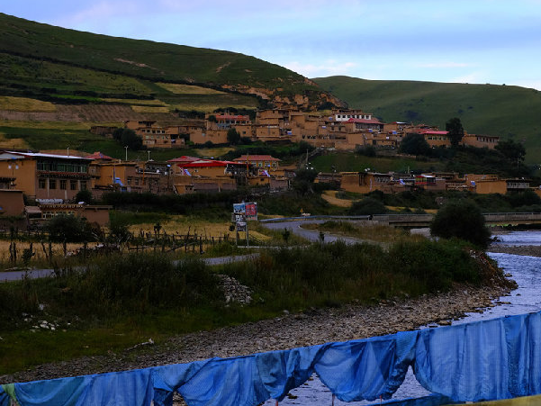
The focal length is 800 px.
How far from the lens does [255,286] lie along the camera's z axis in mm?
32789

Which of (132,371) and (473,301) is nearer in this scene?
(132,371)

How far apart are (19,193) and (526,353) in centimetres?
4268

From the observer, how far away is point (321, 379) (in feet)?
39.1

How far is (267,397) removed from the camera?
11618mm

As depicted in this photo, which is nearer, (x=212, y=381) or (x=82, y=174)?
(x=212, y=381)

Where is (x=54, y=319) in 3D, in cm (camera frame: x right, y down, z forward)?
(-663, 356, 2468)

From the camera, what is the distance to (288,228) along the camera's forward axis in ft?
208

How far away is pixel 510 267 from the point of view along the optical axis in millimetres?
53232

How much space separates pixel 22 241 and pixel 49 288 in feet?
48.5

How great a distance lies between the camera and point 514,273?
49.5 meters

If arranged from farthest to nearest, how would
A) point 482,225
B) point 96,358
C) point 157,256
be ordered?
point 482,225 → point 157,256 → point 96,358

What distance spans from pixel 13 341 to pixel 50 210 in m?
29.1

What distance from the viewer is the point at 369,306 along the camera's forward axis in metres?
33.8

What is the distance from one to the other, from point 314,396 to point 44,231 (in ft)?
94.2

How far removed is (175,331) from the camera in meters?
26.5

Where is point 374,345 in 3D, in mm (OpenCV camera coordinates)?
(1548, 2125, 11912)

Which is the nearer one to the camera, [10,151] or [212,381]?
[212,381]

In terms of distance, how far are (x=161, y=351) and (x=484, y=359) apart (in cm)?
1357

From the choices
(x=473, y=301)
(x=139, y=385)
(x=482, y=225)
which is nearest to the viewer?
(x=139, y=385)

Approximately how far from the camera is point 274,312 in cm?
3081

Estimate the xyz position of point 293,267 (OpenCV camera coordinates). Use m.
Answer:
(1.01, 2.88, 35.49)

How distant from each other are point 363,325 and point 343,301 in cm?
489
